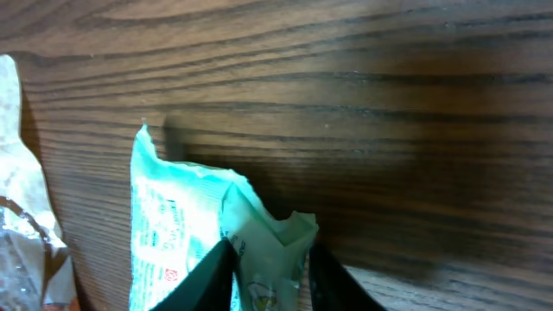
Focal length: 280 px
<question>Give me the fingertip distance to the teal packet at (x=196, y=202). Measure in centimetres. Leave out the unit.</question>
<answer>3.2</answer>
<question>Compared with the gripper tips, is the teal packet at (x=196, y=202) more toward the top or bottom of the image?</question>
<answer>top</answer>
